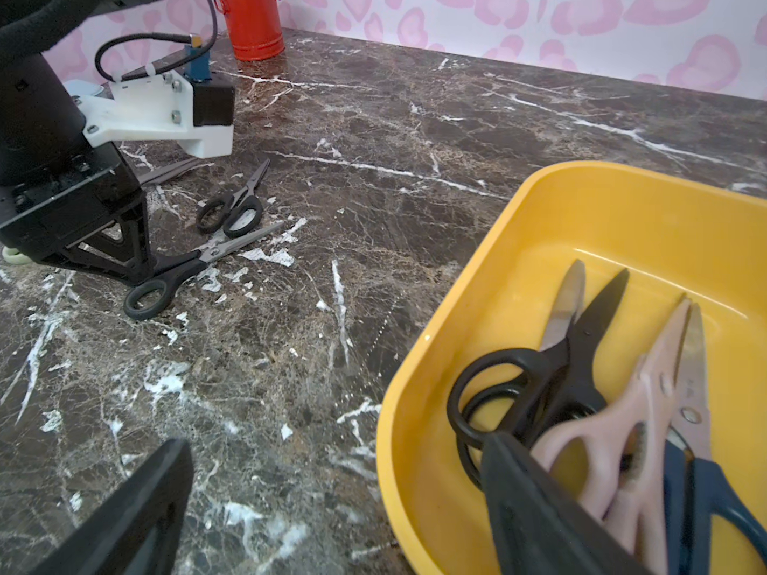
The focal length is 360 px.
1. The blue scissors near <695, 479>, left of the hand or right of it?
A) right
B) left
A
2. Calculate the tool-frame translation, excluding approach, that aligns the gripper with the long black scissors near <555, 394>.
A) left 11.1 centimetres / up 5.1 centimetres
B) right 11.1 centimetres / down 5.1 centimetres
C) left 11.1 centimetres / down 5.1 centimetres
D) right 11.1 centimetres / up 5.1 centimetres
B
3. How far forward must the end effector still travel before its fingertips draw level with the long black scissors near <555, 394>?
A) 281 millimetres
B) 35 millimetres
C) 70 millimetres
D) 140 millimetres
C
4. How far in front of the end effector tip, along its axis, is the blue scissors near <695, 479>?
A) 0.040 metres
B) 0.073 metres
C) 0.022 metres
A
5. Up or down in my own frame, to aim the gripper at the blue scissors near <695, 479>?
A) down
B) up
A
